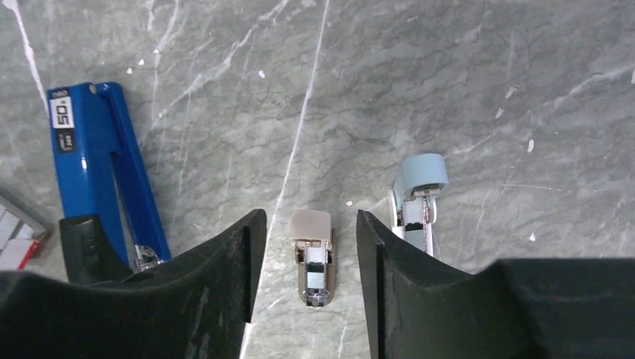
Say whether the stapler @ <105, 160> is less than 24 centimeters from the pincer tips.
Yes
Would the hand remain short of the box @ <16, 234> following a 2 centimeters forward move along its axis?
Yes
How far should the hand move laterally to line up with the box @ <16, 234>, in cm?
left: 23.5
